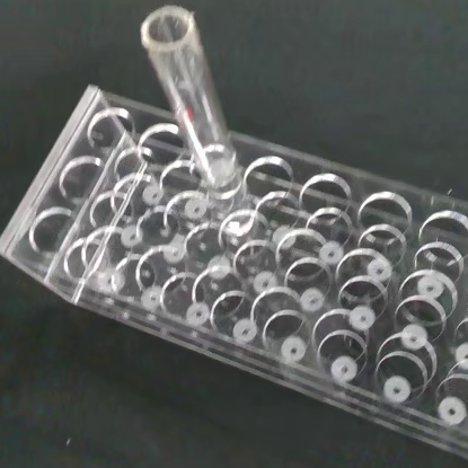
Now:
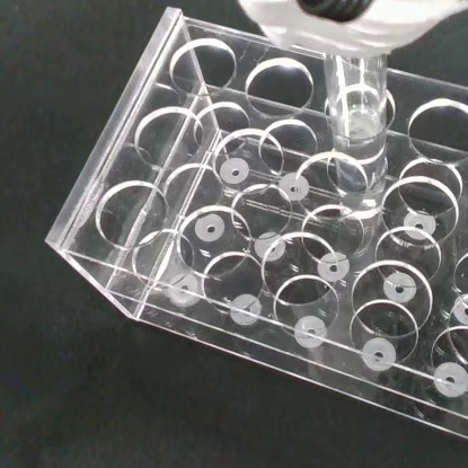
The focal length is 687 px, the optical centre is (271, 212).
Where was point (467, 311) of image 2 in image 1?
[311, 301]
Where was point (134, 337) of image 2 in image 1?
[72, 315]
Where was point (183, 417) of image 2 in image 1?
[103, 373]
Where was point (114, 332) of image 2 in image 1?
[58, 311]
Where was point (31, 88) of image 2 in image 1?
[5, 124]
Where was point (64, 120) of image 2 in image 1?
[29, 150]
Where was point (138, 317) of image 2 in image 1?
[76, 301]
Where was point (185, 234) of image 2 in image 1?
[113, 239]
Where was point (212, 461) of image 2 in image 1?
[122, 403]
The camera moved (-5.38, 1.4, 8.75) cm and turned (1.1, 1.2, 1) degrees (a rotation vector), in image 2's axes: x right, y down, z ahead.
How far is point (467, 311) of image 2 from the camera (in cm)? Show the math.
Same point in image 1: (311, 301)
Lens distortion: small
Corrected for the turn = (311, 301) rotated by (-1.1, -1.2, -1) degrees = (298, 314)
Parallax in x = 298 − 467 = -169 px
Pixels from centre = 298 − 271 = 27 px
Depth = (focal length × move right − pixels from centre × move ahead) / parallax = (687 × (-5.38) − 27 × 8.75) / (-169) = (-3696.06 − 236.25) / (-169) = -3932.31 / (-169) = 23.3 cm
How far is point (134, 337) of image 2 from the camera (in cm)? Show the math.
Same point in image 1: (72, 315)
Lens distortion: small
Corrected for the turn = (72, 315) rotated by (-1.1, -1.2, -1) degrees = (58, 333)
Parallax in x = 58 − 134 = -76 px
Pixels from centre = 58 − 271 = -213 px
Depth = (focal length × move right − pixels from centre × move ahead) / parallax = (687 × (-5.38) − (-213) × 8.75) / (-76) = (-3696.06 − (-1863.75)) / (-76) = -1832.31 / (-76) = 24.1 cm
